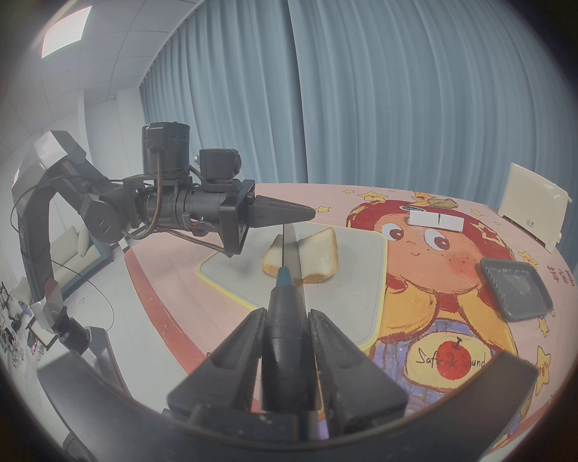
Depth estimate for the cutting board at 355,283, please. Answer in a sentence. It's roughly 16.9 cm from the lens.
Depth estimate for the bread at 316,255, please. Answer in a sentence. It's roughly 19.3 cm from the lens.
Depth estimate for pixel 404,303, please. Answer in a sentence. It's roughly 13.5 cm from the lens.
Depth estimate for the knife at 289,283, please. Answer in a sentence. It's roughly 9.7 cm from the lens.
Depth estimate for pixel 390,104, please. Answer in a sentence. It's roughly 63.0 cm from the lens.
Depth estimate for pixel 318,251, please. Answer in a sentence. It's roughly 19.5 cm from the lens.
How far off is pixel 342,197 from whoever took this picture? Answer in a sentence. The camera is 42.4 cm from pixel 342,197.
